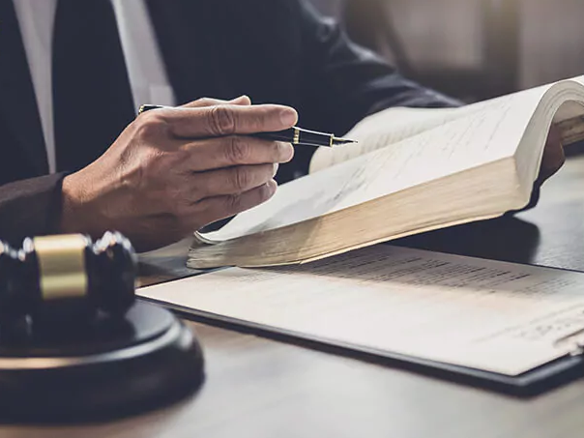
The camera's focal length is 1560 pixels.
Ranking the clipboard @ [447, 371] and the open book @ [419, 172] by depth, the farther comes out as the open book.
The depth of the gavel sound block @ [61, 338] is 29.8 inches.
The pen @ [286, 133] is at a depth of 41.7 inches.
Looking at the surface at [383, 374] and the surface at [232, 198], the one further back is the surface at [232, 198].
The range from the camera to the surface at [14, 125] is 52.3 inches.
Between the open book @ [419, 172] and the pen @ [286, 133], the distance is 4.3 inches.
